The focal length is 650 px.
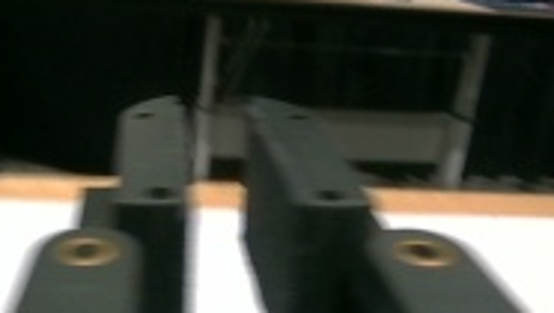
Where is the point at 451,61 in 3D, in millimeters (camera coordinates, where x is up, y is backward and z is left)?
(339, -2470, -610)

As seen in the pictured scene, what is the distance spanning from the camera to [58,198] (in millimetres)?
506

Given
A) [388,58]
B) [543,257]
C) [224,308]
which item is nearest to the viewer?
[224,308]

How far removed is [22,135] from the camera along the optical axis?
2161 millimetres

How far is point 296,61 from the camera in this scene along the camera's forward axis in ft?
7.857

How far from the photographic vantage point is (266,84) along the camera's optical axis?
241.2 centimetres

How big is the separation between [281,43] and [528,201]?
1.795 meters

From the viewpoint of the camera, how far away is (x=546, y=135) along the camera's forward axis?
2764 millimetres

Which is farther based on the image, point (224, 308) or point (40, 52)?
point (40, 52)

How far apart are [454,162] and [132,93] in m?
1.055

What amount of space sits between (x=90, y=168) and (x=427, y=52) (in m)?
1.269

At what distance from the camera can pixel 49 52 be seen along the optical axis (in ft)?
6.857

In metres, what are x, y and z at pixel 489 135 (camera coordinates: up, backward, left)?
(0.079, -2.767, -0.833)

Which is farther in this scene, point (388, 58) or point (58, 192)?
point (388, 58)

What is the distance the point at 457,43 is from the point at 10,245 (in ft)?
7.392

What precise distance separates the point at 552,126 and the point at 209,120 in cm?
150.8

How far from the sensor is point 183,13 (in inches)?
46.14

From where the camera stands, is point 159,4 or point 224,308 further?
point 159,4

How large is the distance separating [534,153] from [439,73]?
2.049 feet

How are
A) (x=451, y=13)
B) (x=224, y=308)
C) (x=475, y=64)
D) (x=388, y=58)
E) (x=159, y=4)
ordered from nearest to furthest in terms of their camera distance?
(x=224, y=308)
(x=159, y=4)
(x=451, y=13)
(x=475, y=64)
(x=388, y=58)

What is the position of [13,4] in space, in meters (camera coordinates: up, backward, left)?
(0.267, -1.082, 0.459)

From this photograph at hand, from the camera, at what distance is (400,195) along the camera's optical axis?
607 mm

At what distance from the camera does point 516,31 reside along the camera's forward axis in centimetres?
136.0
